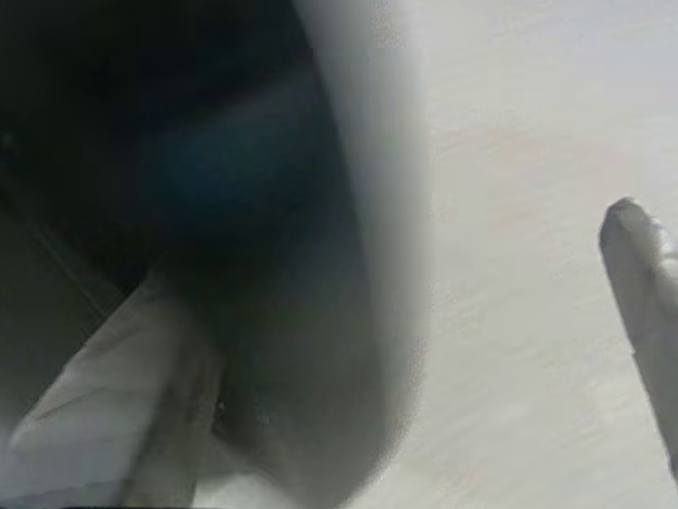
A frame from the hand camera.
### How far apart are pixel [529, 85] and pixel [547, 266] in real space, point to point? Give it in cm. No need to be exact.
11 cm

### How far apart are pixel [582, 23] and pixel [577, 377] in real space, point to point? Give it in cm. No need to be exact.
21 cm

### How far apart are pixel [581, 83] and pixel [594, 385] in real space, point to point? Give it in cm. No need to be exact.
16 cm

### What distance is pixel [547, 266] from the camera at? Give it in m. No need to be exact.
0.24 m

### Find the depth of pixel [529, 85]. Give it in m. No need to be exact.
0.30 m

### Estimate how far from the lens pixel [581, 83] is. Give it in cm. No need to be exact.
30 cm

